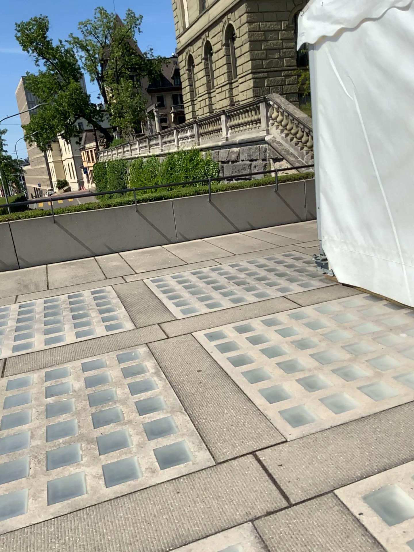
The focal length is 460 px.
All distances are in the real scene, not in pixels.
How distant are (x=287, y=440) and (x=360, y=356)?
3.73 ft

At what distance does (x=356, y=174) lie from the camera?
4262mm

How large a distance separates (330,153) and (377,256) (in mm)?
1239

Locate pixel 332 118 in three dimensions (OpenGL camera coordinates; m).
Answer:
(1.27, 1.53, -4.62)

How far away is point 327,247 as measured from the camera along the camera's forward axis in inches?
194

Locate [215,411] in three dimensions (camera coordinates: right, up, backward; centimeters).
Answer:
(6, -83, -266)

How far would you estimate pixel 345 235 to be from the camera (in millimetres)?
4633

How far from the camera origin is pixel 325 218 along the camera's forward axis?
16.1 feet

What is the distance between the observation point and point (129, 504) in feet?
6.54

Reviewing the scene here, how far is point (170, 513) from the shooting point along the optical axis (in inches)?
78.3

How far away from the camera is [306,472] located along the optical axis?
83.0 inches

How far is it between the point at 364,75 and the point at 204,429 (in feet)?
10.4

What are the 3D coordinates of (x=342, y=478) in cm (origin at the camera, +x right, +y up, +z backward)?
(61, -94, -205)

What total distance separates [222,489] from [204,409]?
0.65 m

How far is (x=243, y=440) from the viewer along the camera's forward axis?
94.1 inches

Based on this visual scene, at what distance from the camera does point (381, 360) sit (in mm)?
3139
